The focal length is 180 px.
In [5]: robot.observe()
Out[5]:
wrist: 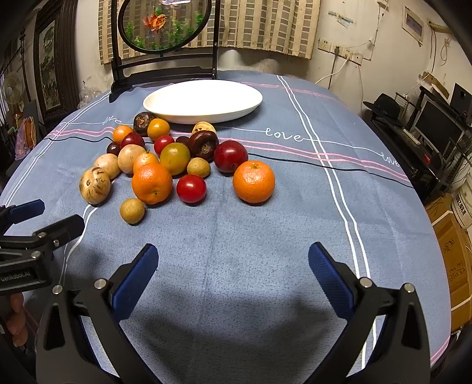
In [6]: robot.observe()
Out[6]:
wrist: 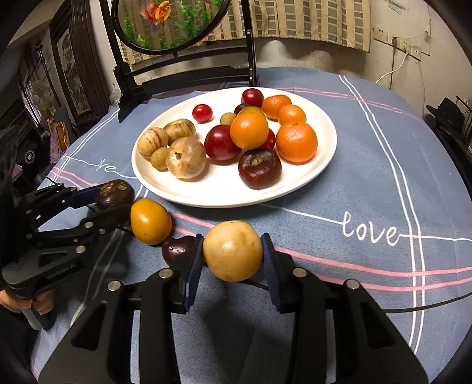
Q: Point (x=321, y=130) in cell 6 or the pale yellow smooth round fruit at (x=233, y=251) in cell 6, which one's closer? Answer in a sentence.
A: The pale yellow smooth round fruit at (x=233, y=251) in cell 6 is nearer the lens.
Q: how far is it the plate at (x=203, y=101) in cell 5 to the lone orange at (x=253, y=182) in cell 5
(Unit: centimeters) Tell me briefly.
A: 29.3 cm or so.
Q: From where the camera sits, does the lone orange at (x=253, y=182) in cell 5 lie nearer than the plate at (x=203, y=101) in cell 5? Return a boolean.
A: True
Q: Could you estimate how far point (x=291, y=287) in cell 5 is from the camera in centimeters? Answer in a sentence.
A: It's about 13.2 cm away.
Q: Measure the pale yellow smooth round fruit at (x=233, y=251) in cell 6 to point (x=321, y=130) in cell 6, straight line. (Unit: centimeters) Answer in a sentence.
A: I get 18.3 cm.
